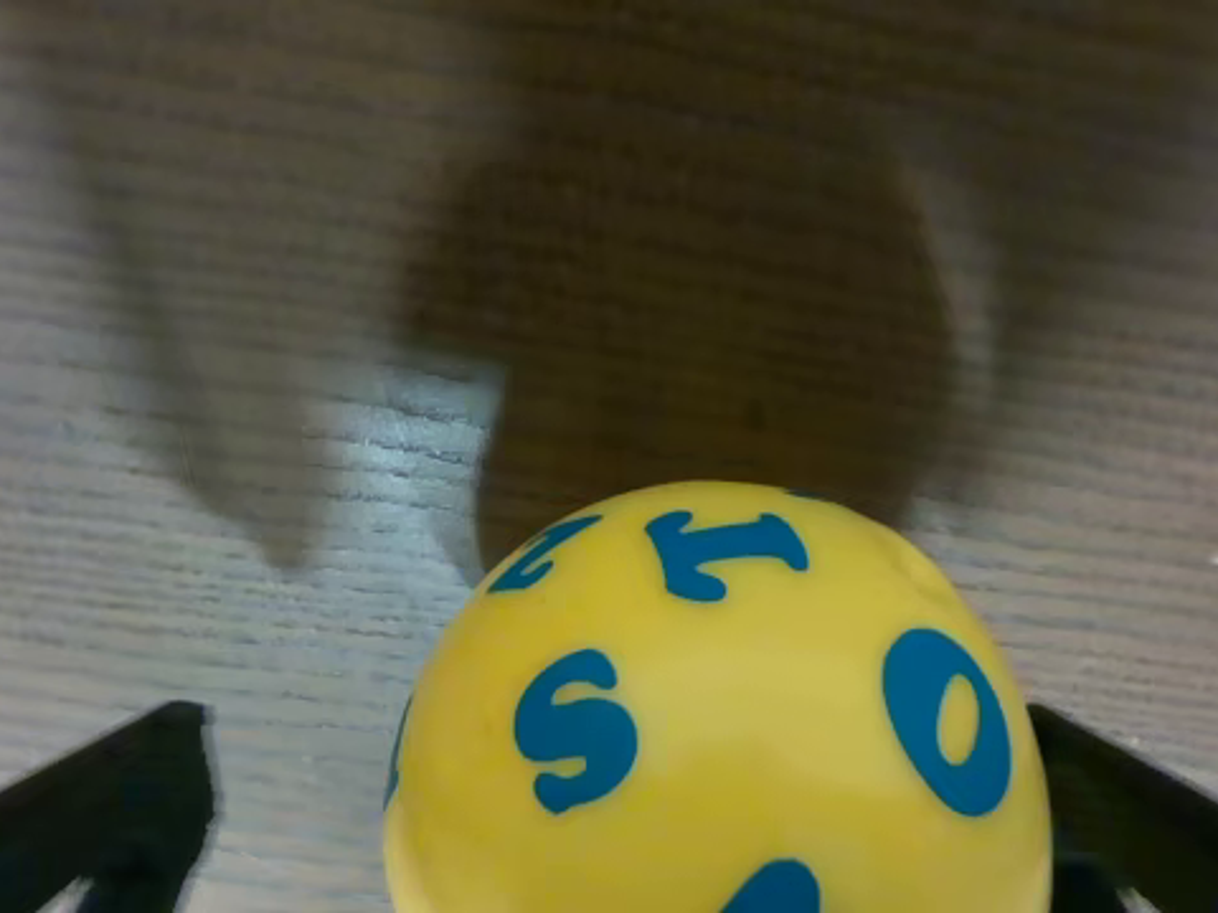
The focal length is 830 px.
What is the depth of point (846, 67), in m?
0.081
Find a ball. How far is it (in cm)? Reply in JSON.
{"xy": [719, 726], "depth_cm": 6.3}
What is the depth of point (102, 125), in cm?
8.4
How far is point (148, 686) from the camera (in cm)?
12.5
